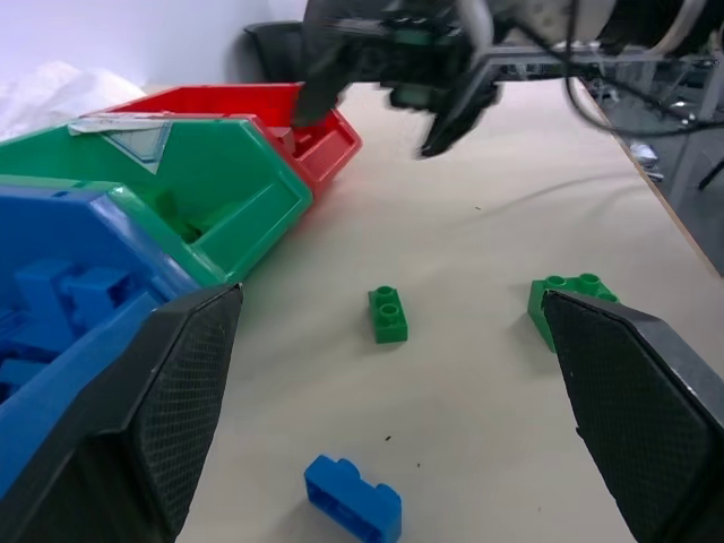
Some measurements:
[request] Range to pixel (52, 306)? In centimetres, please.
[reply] About 17.5 cm.
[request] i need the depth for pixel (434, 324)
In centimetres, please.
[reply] It's roughly 22.1 cm from the lens.
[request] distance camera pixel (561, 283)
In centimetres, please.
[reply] Roughly 20.8 cm.
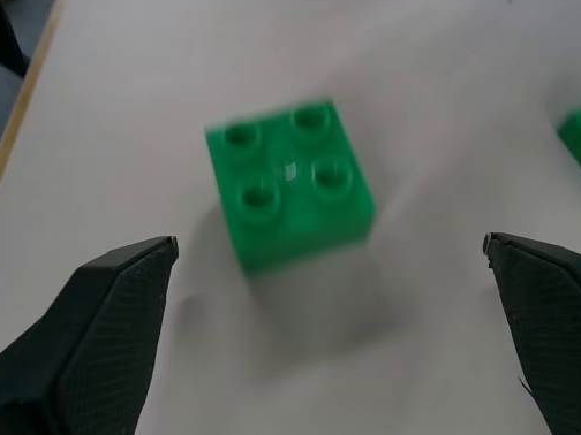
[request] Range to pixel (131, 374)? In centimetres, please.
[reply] About 7.7 cm.
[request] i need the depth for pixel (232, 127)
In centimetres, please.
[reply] It's roughly 10.7 cm from the lens.
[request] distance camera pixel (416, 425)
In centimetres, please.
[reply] Roughly 9.0 cm.
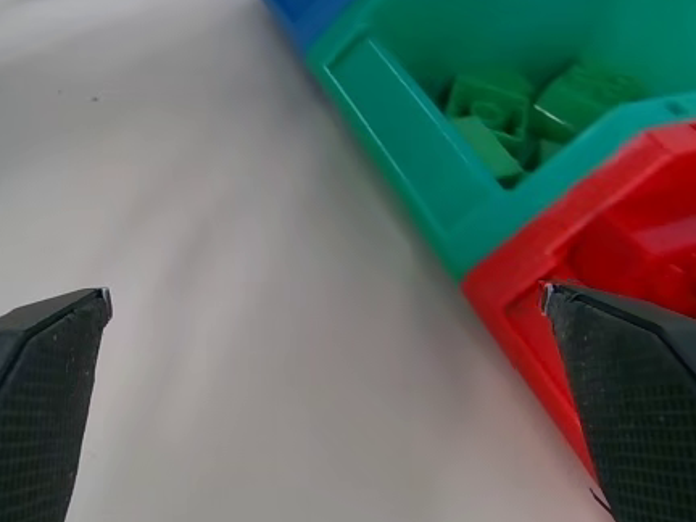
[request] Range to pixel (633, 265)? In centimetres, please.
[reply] About 16.9 cm.
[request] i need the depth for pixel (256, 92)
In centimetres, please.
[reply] It's roughly 27.9 cm from the lens.
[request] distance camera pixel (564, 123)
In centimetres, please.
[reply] Roughly 27.8 cm.
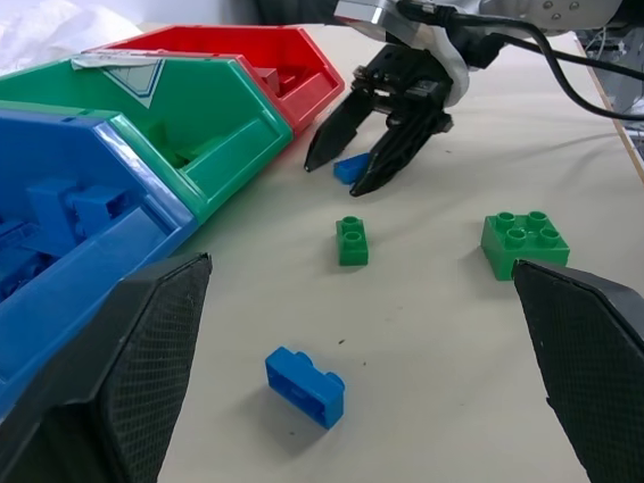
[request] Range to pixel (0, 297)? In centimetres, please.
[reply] About 19.9 cm.
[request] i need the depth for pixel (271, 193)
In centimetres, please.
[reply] It's roughly 29.3 cm from the lens.
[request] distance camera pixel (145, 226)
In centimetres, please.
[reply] Roughly 19.8 cm.
